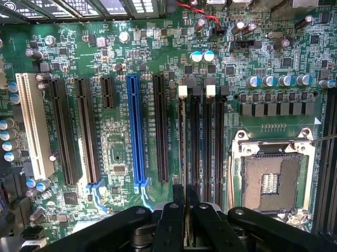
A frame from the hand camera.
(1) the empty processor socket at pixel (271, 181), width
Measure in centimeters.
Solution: 4.9
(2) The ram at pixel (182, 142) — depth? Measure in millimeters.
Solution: 176
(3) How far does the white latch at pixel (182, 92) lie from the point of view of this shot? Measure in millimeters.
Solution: 153
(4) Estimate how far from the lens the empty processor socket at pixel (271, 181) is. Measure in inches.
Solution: 7.3
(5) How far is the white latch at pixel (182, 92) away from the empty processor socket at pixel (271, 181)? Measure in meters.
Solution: 0.116
